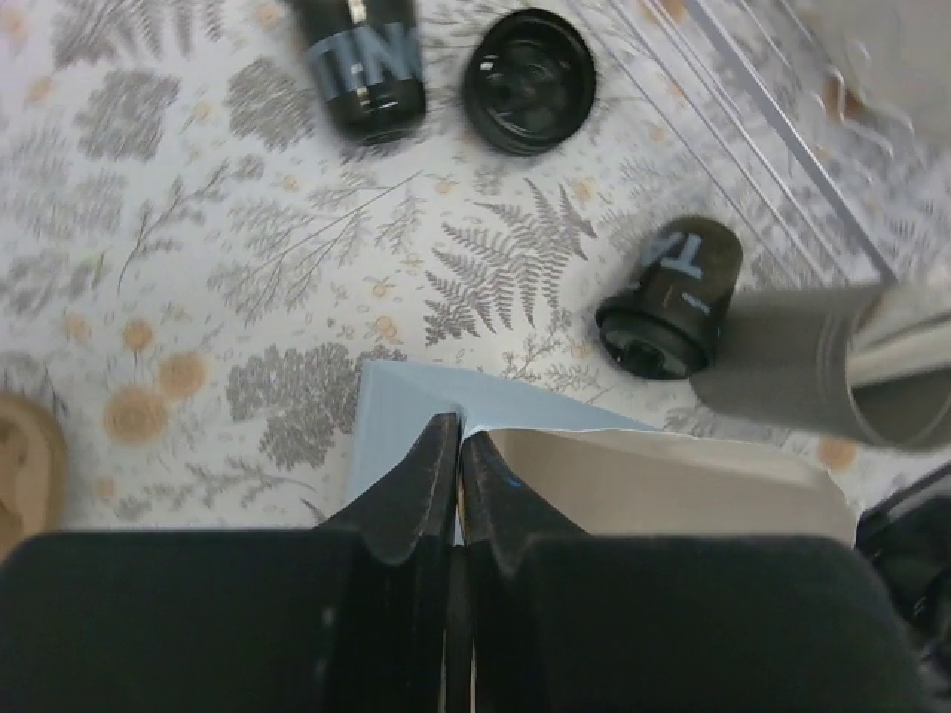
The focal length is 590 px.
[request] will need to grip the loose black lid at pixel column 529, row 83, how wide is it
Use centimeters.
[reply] around 9.4 centimeters
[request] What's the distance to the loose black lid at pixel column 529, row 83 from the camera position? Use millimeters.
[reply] around 402 millimeters
